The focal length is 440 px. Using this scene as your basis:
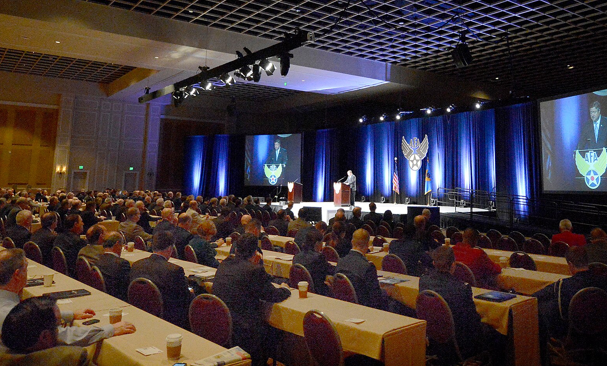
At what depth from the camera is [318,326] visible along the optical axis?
3029 millimetres

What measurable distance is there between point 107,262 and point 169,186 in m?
20.8

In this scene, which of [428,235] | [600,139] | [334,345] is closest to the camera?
[334,345]

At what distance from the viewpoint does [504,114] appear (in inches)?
633

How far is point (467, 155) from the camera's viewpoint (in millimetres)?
17343

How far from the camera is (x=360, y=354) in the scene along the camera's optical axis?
345 centimetres

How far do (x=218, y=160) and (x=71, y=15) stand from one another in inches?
558

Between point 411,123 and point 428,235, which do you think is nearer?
point 428,235

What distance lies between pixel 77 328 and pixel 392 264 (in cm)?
387

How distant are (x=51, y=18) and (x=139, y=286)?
8.61m

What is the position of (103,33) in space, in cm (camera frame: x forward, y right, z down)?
(1028, -478, -357)

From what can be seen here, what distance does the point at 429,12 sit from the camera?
10.4 metres

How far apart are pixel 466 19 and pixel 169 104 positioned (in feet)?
55.0

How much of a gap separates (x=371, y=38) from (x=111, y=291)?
33.1ft

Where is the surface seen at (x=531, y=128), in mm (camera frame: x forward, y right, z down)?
(15026, 7506, -1808)

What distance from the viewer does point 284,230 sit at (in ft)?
31.1

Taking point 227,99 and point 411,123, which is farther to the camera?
point 227,99

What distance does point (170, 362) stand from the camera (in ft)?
7.82

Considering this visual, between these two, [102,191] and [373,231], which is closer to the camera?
[373,231]

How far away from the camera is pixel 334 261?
628 cm

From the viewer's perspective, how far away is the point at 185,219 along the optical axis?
7050 millimetres

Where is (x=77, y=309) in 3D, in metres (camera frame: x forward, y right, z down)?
(3.22, -1.66, 0.93)

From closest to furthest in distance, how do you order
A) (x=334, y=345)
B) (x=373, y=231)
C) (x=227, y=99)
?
(x=334, y=345)
(x=373, y=231)
(x=227, y=99)
